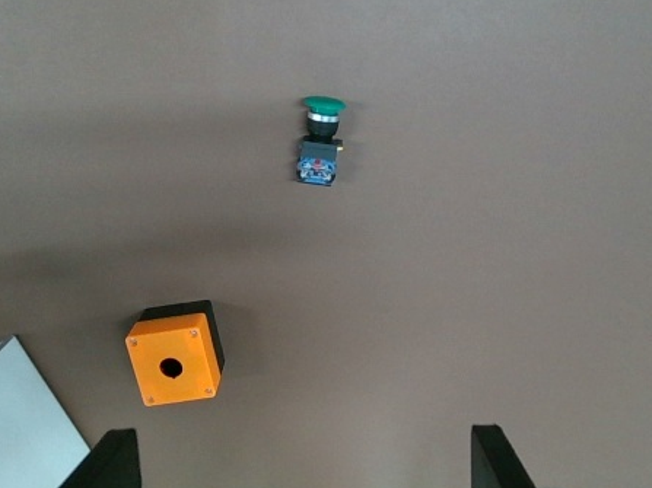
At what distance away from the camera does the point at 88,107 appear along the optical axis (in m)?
0.528

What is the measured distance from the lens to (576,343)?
2.016ft

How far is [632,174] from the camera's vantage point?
55.1 centimetres

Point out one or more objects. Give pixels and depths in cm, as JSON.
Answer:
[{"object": "green-capped button", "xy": [321, 140], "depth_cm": 52.2}]

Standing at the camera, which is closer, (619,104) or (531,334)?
(619,104)

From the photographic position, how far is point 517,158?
54.5 centimetres

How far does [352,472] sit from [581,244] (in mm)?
370

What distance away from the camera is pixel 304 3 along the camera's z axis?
1.633 feet

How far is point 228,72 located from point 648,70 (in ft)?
1.294

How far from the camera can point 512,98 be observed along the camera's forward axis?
526 millimetres

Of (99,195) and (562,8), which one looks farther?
(99,195)

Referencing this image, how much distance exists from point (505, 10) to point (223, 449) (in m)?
0.552

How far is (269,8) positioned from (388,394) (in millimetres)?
421

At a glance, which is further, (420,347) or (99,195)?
(420,347)

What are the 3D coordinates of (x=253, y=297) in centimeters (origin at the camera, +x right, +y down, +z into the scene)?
(-7.6, 5.6, 59.4)

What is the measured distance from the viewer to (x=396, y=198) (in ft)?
1.834

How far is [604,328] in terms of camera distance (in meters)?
0.608

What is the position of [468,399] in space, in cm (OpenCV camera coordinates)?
(16.2, 17.7, 63.8)
